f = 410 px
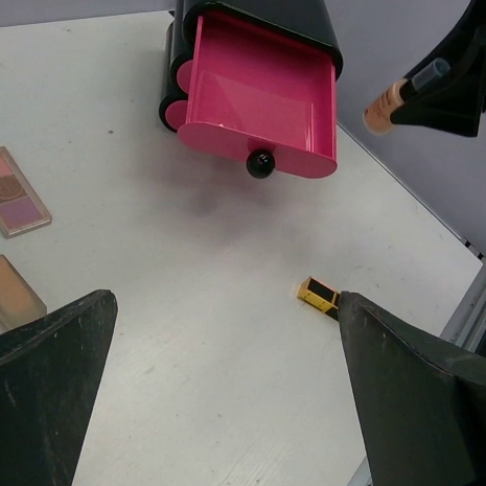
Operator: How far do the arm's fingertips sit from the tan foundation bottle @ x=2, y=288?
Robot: About 27.3 cm
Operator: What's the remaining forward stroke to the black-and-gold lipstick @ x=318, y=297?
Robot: About 18.5 cm
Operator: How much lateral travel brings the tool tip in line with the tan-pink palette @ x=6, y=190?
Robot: Left: 23.6 cm
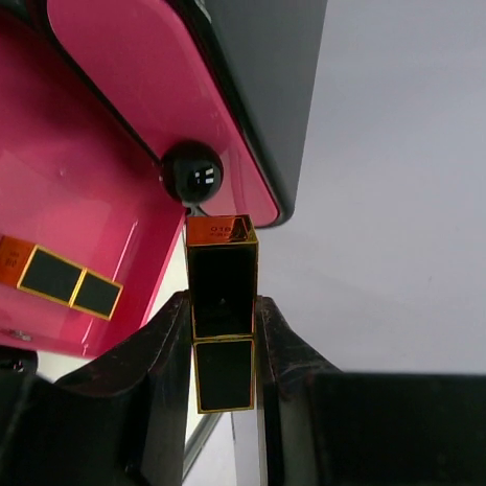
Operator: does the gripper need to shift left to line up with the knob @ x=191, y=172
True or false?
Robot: True
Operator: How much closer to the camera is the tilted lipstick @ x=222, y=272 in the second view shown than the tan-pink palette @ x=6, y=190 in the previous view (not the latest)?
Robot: 28.8 cm
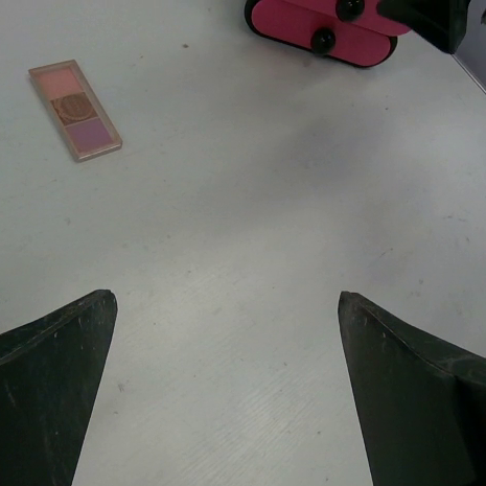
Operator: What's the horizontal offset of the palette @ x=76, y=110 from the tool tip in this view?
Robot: Left: 15.4 cm
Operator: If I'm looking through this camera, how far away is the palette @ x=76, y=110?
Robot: About 39.4 cm
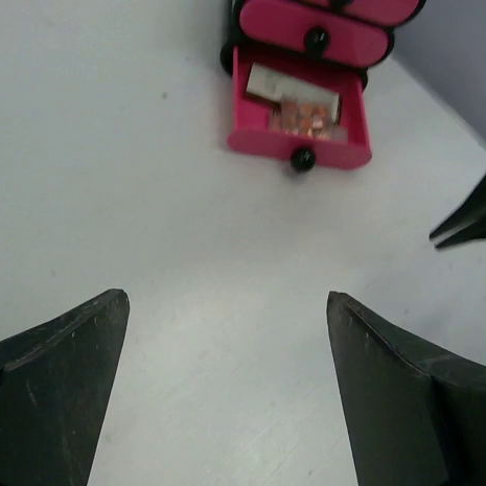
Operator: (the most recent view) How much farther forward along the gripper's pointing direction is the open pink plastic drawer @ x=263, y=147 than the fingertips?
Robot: About 31.6 cm
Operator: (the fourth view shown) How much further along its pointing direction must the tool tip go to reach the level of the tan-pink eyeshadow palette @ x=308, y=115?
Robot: About 37.4 cm
